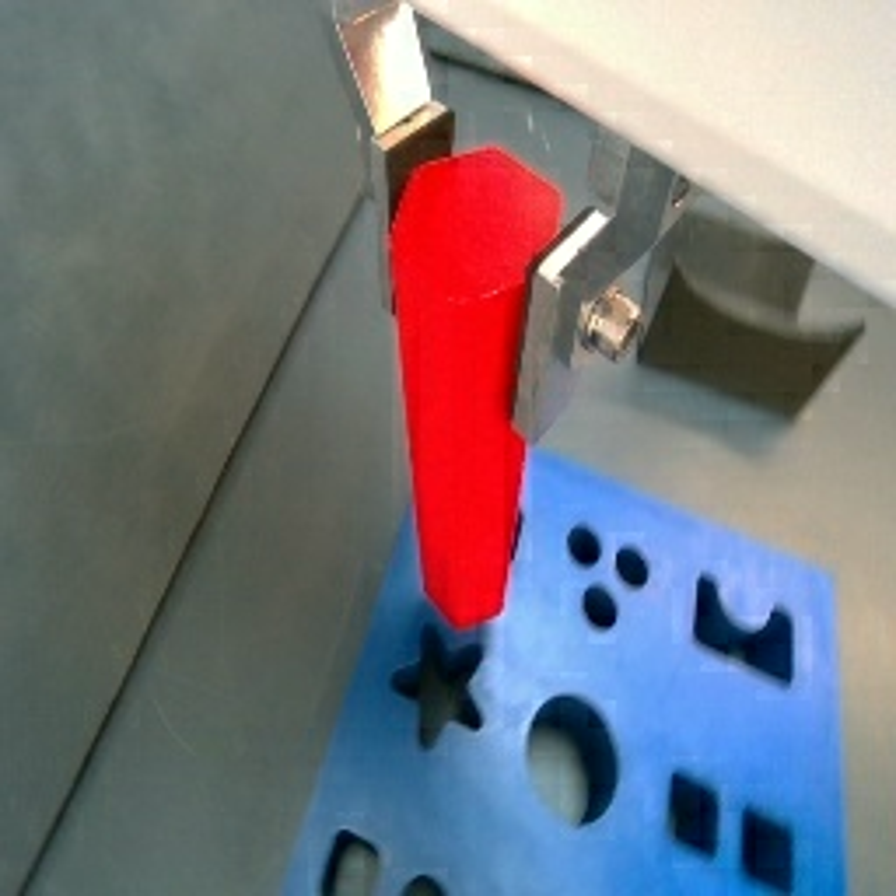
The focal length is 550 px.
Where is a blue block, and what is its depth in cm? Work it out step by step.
Location: (687, 663)
Edge pixels: (358, 673), (834, 673)
Apparent span = 834 - 358 = 476 px
Actual span ≈ 23.9 cm
Depth = focal length · actual span / apparent span = 550 · 23.9 / 476 = 27.6 cm
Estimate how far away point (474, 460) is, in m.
0.154
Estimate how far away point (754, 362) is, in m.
0.380
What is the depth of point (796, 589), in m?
0.292
